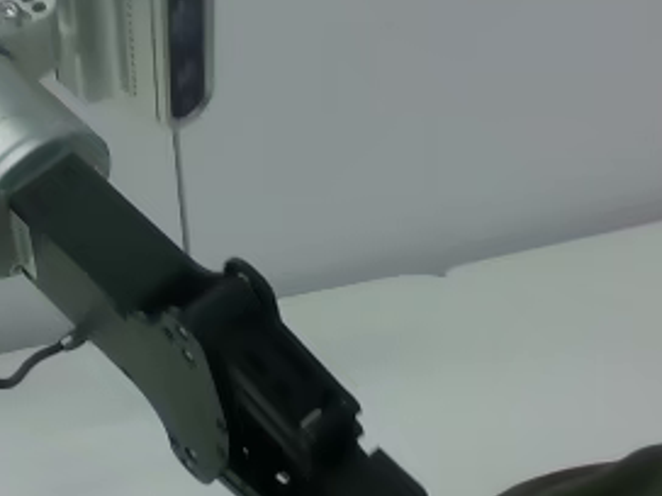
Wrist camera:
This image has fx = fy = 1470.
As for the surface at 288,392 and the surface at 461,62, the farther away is the surface at 461,62.
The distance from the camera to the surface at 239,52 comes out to 0.921 m.
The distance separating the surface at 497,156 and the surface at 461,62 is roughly 0.074 m.
